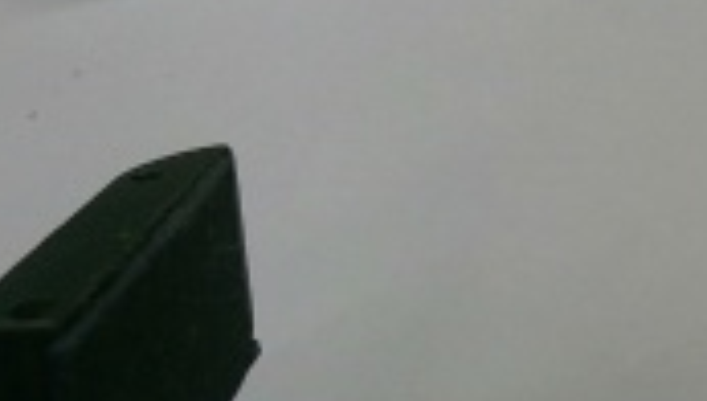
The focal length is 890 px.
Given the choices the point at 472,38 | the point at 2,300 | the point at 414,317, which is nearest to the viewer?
the point at 2,300

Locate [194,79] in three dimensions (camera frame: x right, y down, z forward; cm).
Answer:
(-4.0, -3.1, 24.4)

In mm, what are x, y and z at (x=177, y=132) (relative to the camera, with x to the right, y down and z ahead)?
(-42, -16, 232)

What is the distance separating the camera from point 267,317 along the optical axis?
0.628ft

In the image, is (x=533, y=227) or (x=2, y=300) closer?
(x=2, y=300)

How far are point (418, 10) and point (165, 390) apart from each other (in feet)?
0.606

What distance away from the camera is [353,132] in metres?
0.225

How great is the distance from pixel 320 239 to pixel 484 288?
0.128 feet

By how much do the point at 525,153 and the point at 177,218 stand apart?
0.135 m

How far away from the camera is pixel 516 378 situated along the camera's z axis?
0.173m

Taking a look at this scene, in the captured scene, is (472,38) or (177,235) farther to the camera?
(472,38)

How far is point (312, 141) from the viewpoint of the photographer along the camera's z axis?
0.224 m

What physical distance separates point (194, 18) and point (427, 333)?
12.5 centimetres

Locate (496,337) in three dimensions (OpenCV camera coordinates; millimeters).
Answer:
(30, 28, 180)

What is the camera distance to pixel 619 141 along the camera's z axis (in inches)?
8.37

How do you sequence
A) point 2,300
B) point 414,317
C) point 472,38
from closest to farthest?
point 2,300, point 414,317, point 472,38

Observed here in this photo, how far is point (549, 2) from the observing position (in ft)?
0.824

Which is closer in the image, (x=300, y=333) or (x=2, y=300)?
(x=2, y=300)

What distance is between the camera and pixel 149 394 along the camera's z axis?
8.5 centimetres

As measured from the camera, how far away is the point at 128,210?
0.094 meters

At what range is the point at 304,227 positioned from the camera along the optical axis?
0.206 meters

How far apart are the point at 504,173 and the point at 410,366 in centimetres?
5.6
